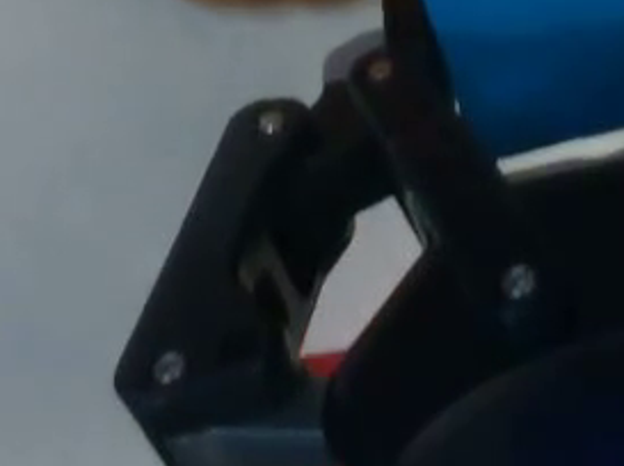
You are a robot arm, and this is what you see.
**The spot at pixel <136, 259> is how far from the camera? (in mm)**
about 439 mm

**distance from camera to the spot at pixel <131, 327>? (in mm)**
about 456 mm

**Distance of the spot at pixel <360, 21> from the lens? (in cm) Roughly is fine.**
about 38 cm

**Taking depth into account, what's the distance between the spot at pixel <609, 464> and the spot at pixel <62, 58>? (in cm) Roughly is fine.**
about 31 cm

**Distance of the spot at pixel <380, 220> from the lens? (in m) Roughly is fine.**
about 0.43 m

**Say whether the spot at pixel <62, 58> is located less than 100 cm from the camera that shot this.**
yep

